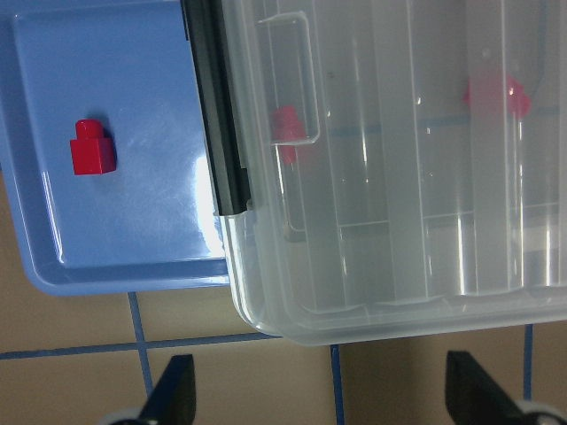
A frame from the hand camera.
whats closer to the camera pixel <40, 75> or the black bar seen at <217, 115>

the black bar seen at <217, 115>

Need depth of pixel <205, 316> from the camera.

around 50.7 centimetres

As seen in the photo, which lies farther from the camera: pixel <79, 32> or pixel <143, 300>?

pixel <143, 300>

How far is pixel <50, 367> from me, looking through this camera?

around 52.6 centimetres

